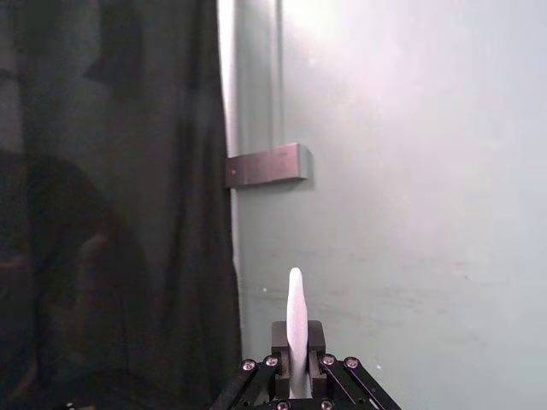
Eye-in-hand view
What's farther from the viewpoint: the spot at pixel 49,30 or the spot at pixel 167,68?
The spot at pixel 167,68.
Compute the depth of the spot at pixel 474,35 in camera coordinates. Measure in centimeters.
Approx. 64.6 cm.
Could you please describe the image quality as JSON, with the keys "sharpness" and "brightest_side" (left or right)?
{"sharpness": "slightly soft", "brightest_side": "right"}
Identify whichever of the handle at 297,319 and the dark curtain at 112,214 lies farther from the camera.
The dark curtain.
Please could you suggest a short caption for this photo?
Gripper holding a slender pale object
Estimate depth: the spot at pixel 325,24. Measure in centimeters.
Approx. 84.5 cm.
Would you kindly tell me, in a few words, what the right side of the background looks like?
A plain, pale grey surface
